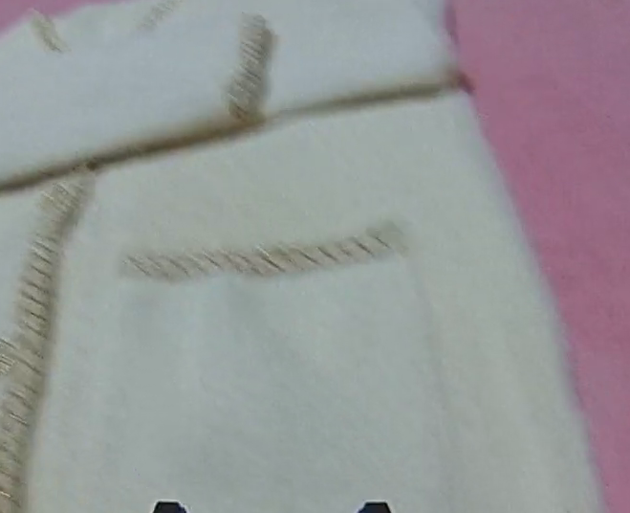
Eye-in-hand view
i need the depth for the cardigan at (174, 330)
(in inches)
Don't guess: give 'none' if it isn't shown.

Its depth is about 10.9 inches.

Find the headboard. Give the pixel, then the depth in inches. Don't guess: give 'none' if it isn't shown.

none

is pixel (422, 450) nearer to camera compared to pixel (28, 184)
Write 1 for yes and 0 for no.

1

